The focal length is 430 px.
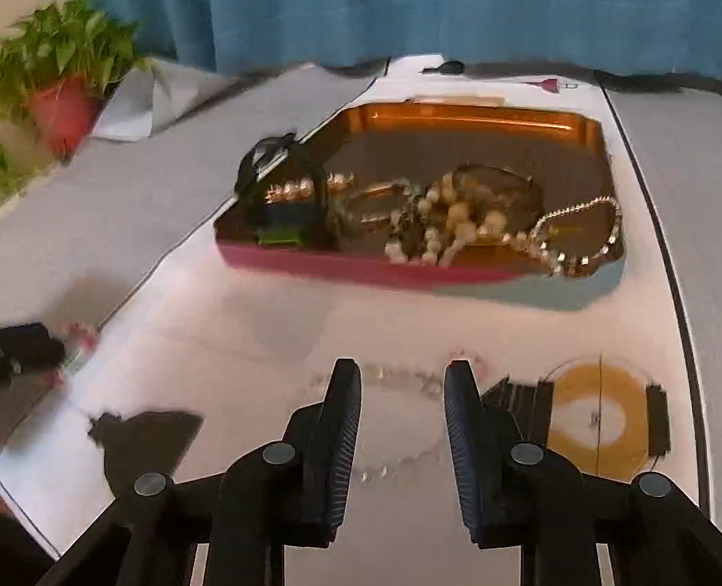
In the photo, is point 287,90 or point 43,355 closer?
point 43,355

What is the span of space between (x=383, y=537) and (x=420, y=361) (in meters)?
0.079

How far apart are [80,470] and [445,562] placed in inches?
6.58

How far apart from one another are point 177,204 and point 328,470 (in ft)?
1.149

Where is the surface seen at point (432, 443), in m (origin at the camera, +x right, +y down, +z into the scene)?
(0.026, 0.057, 0.152)

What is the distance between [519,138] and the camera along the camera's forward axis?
349 mm

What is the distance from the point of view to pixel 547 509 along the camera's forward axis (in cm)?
5.9

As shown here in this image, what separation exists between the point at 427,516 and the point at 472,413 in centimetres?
6.6

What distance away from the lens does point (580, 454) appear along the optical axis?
0.437ft

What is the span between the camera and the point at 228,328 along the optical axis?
0.223 metres

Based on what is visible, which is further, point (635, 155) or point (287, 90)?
point (287, 90)

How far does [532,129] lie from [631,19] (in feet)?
0.734

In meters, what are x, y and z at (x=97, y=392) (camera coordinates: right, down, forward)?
(-0.145, 0.057, 0.199)

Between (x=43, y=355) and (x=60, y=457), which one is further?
(x=43, y=355)

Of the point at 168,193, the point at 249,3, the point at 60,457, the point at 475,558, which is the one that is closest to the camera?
the point at 475,558

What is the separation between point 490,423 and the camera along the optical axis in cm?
8.5

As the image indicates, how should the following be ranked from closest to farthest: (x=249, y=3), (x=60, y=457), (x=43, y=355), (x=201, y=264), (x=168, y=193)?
(x=60, y=457)
(x=43, y=355)
(x=201, y=264)
(x=168, y=193)
(x=249, y=3)

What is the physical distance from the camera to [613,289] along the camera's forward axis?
0.190 metres

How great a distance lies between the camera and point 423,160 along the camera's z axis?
338mm

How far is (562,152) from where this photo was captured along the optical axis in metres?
0.316

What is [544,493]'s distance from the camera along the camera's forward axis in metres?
0.063

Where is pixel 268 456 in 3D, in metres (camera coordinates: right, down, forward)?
(-0.018, 0.032, 0.078)

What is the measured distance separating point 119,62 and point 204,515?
732 mm
